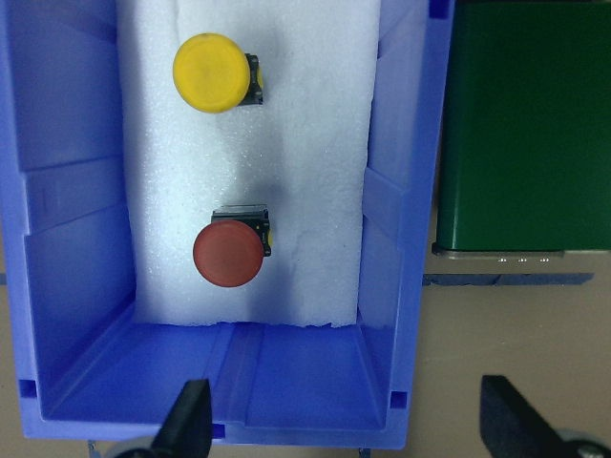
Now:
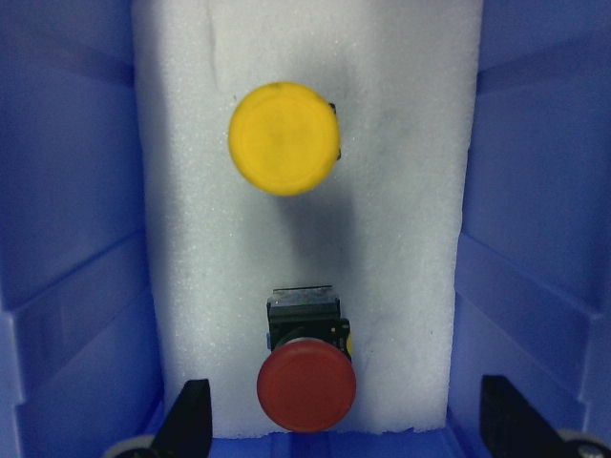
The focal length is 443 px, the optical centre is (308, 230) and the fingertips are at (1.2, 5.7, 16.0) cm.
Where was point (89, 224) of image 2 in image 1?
[79, 137]
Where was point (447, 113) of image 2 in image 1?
[355, 72]
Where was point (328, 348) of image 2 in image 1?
[245, 227]
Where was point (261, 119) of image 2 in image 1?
[194, 58]
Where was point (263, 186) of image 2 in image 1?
[195, 105]
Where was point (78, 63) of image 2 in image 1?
[75, 21]
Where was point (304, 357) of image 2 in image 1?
[226, 230]
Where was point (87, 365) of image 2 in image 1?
[75, 237]
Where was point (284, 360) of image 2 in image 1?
[213, 231]
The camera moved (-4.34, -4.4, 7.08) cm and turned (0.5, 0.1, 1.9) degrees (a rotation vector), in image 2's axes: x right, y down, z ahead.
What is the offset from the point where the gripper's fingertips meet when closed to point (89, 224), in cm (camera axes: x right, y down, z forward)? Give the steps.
Same point in image 1: (79, 137)
Lens distortion: small
Without the rotation = (79, 137) rotated by (-0.5, -0.1, -1.9) degrees = (76, 149)
Parallax in y = 149 - 224 = -75 px
Pixels from centre = 149 - 230 = -81 px
Depth = (focal length · move down - pixels from centre · move ahead) / parallax = (443 · (-4.4) - (-81) · 7.08) / (-75) = (-1949.2 - (-573.48)) / (-75) = -1375.72 / (-75) = 18.3 cm
Right of the camera = (x - centre x) · depth / focal length = (89 - 308) · 18.3 / 443 = -9.0 cm
Down from the camera = (y - centre y) · depth / focal length = (224 - 230) · 18.3 / 443 = -0.2 cm
From the fingertips = (right, down, depth) - fingertips = (-9.0, -0.2, 18.3) - (1.2, 5.7, 16.0) = (-10.2, -5.9, 2.3) cm
If I closed now, would that point be between the fingertips? no
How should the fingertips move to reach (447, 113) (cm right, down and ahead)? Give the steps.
Same point in image 1: (355, 72)
Lens distortion: small
Without the rotation = (355, 72) rotated by (-0.5, -0.1, -1.9) degrees = (349, 75)
Parallax in x = 349 - 447 = -98 px
Pixels from centre = 349 - 308 = 41 px
Depth = (focal length · move right - pixels from centre · move ahead) / parallax = (443 · (-4.34) - 41 · 7.08) / (-98) = (-1922.62 - 290.28) / (-98) = -2212.9 / (-98) = 22.6 cm
Right of the camera = (x - centre x) · depth / focal length = (447 - 308) · 22.6 / 443 = 7.1 cm
Down from the camera = (y - centre y) · depth / focal length = (113 - 230) · 22.6 / 443 = -6.0 cm
From the fingertips = (right, down, depth) - fingertips = (7.1, -6.0, 22.6) - (1.2, 5.7, 16.0) = (5.9, -11.7, 6.6) cm
If I closed now, would that point be between the fingertips? no
